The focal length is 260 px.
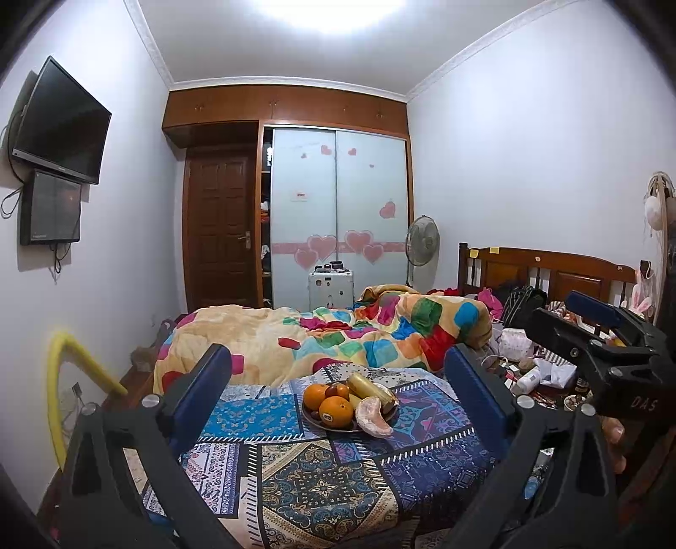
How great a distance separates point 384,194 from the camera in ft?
8.212

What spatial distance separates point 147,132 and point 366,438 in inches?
98.65

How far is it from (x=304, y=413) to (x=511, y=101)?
1.993m

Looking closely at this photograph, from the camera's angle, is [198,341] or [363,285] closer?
[198,341]

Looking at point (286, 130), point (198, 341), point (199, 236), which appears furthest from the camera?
point (199, 236)

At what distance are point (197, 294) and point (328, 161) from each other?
205.7 cm

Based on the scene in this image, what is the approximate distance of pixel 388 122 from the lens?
7.932 ft

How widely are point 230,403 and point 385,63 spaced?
2652mm

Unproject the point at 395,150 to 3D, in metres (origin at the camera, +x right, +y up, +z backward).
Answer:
(0.598, 1.282, -2.485)

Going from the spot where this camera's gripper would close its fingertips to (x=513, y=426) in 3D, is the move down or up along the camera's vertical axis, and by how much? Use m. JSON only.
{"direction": "down", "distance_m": 0.018}

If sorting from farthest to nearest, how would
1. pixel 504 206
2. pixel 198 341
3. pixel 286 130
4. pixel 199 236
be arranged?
pixel 199 236 > pixel 286 130 > pixel 504 206 > pixel 198 341

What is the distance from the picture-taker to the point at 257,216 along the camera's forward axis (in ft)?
7.222

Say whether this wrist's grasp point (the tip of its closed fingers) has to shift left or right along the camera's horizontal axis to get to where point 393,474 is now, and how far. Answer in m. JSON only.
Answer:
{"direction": "right", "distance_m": 0.080}

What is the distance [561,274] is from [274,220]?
2.251m

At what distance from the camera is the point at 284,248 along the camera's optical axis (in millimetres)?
2330

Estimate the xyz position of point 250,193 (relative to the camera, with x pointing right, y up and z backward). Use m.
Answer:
(-0.998, 0.895, -2.717)

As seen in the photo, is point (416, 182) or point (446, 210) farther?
point (416, 182)

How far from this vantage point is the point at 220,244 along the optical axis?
2.700m

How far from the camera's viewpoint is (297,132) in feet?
7.316

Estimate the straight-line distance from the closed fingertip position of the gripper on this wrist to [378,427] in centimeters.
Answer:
32.8

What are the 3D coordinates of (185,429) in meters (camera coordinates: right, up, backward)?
(-0.055, -0.057, -0.069)

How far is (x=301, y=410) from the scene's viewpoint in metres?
0.457

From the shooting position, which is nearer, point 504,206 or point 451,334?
point 451,334

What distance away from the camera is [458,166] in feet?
6.057

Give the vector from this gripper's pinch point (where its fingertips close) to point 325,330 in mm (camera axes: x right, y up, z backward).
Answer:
(-58, -217, -982)

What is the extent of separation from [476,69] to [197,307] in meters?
3.642

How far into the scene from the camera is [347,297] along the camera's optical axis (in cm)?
208.5
